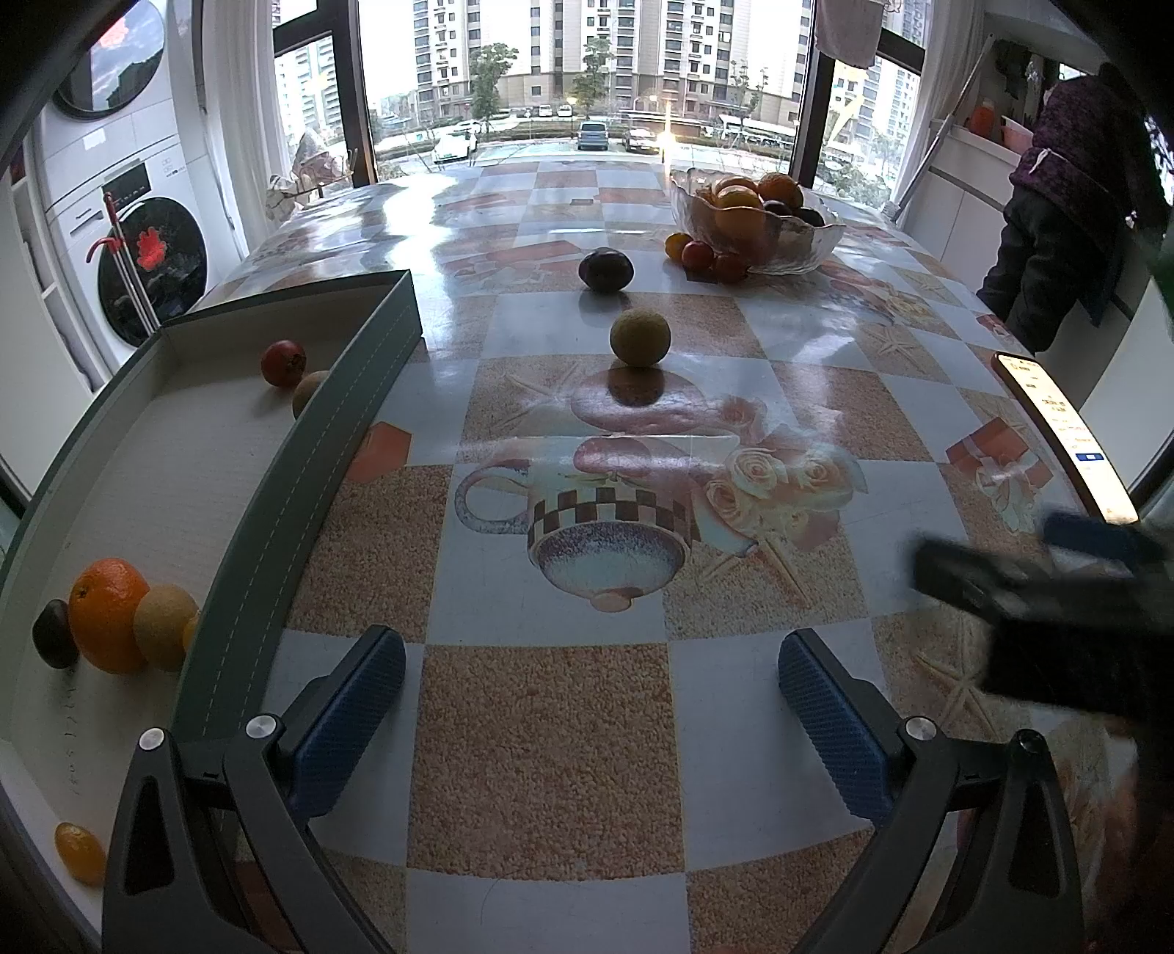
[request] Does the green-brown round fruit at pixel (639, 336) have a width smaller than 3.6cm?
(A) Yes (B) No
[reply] (A)
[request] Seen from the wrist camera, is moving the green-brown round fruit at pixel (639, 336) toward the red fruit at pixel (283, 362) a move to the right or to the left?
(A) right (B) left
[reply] (B)
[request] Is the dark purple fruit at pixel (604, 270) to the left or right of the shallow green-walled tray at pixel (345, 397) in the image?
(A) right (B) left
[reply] (A)
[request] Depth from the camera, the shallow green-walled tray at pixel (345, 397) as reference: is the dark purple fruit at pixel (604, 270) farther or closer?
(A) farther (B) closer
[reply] (A)
